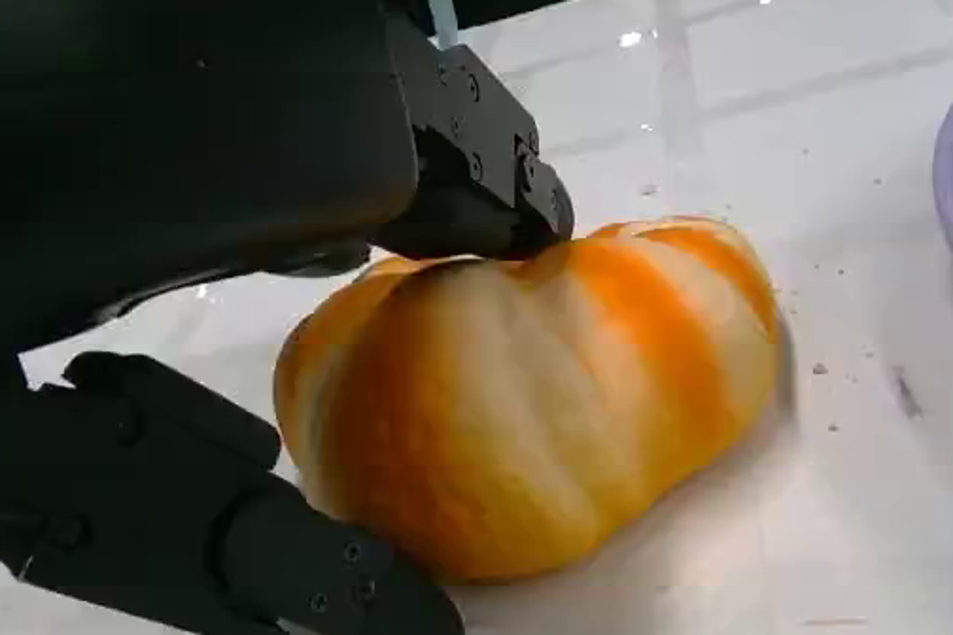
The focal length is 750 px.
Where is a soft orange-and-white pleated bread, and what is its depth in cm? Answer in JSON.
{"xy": [485, 412], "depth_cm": 12.6}
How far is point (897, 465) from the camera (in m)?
0.13
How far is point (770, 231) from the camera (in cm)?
19.4
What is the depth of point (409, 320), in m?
0.13
